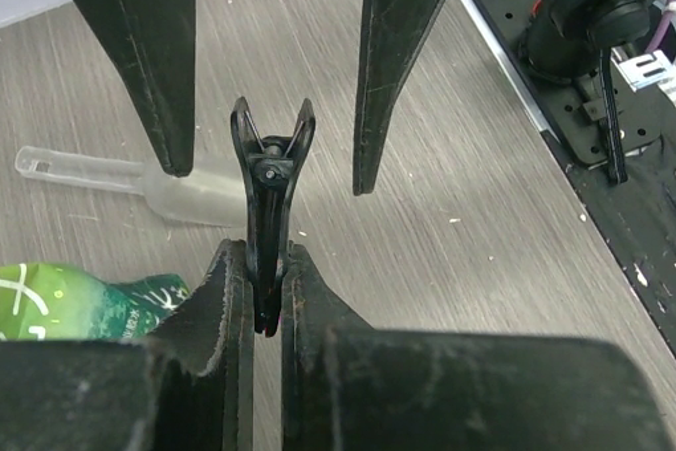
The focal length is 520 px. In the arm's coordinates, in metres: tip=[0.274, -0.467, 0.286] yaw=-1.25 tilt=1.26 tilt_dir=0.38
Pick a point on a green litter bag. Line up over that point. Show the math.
Green litter bag: at (27, 301)
Spot straight below the gripper: (265, 256)
Error right in the picture ≈ -0.137 m
Error up in the picture ≈ 0.007 m (measured parallel to the ground, though from here the point appears below the landing spot)
Picture right, in the arm's axes = (cos(yaw), sin(yaw)) = (cos(-1.25), sin(-1.25)) = (0.315, -0.949)
Picture up, in the arm's axes = (-sin(yaw), cos(yaw)) = (0.949, 0.315)
Move = error right * picture right + error up * picture up = -0.137 * (0.315, -0.949) + 0.007 * (0.949, 0.315) = (-0.037, 0.132) m
Goal = tip + move = (0.274, -0.467) + (-0.037, 0.132) = (0.237, -0.335) m
Length of the move = sqrt((-0.037)^2 + 0.132^2) = 0.137 m
Already lined up (within 0.02 m)? 0.137 >= 0.02, so no
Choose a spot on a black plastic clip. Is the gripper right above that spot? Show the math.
Black plastic clip: at (271, 159)
Spot straight below the gripper: (265, 256)
Error right in the picture ≈ 0.003 m
Error up in the picture ≈ 0.023 m
Picture right, in the arm's axes = (cos(yaw), sin(yaw)) = (cos(-1.25), sin(-1.25)) = (0.315, -0.949)
Picture up, in the arm's axes = (-sin(yaw), cos(yaw)) = (0.949, 0.315)
Move = error right * picture right + error up * picture up = 0.003 * (0.315, -0.949) + 0.023 * (0.949, 0.315) = (0.023, 0.004) m
Goal = tip + move = (0.274, -0.467) + (0.023, 0.004) = (0.297, -0.463) m
Length of the move = sqrt(0.023^2 + 0.004^2) = 0.023 m
Lined up (within 0.02 m)? 0.023 >= 0.02, so no
